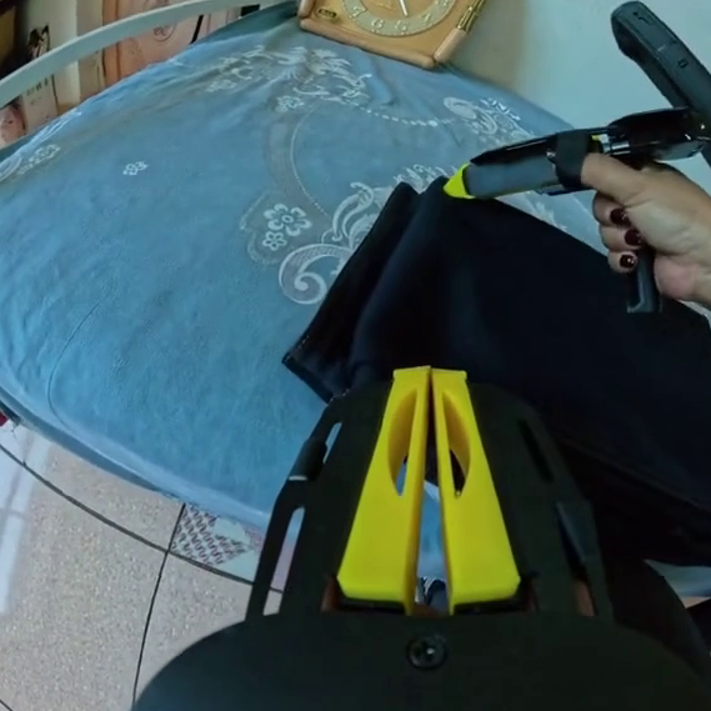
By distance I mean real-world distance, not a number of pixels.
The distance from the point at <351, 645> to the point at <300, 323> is 0.316 m.
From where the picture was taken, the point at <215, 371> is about 0.306 m away.
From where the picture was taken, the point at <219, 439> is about 0.286 m away.
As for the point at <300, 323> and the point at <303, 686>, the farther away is the point at <300, 323>.
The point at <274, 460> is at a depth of 0.286 m.
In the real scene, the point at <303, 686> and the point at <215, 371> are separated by 0.292 m, point to point.
